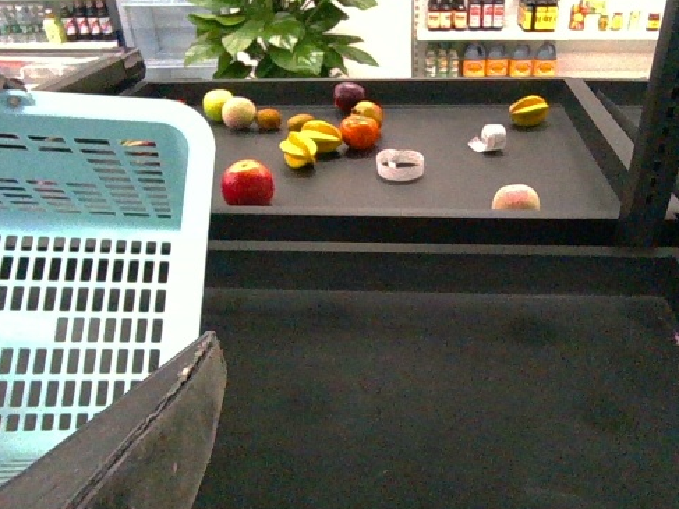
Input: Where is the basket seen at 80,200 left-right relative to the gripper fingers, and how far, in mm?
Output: 266mm left.
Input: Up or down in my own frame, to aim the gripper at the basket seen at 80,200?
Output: You'd move down.
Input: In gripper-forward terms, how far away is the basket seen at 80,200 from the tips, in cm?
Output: About 32.1cm, forward only.
